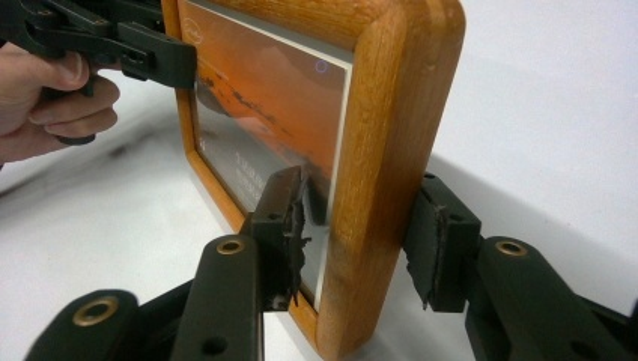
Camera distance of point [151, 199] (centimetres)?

~22.9 cm

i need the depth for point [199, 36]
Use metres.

~0.168 m

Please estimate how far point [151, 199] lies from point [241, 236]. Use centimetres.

~18.6 cm

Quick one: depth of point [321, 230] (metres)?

~0.093 m

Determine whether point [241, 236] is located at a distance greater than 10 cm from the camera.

no

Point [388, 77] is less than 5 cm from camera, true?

no

